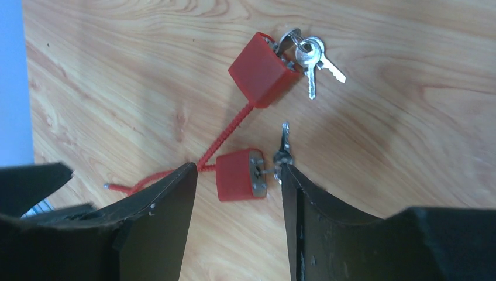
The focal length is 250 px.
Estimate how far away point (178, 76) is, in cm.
20.6
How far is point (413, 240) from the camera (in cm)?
3.3
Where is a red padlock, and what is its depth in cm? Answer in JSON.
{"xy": [264, 73], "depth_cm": 14.3}
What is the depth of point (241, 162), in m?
0.163
